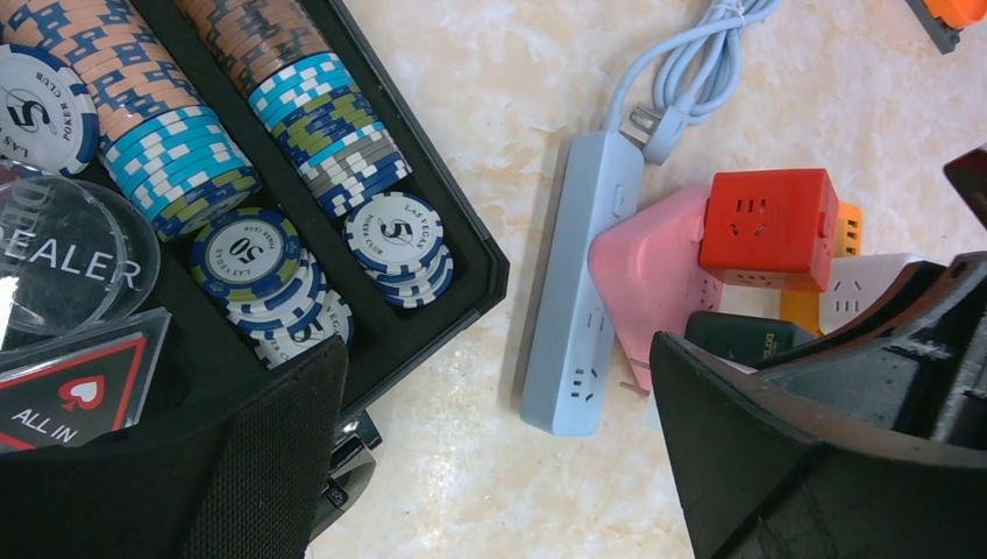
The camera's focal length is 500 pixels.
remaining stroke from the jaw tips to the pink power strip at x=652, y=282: 8.9 centimeters
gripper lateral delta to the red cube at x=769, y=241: right: 14.7 centimeters
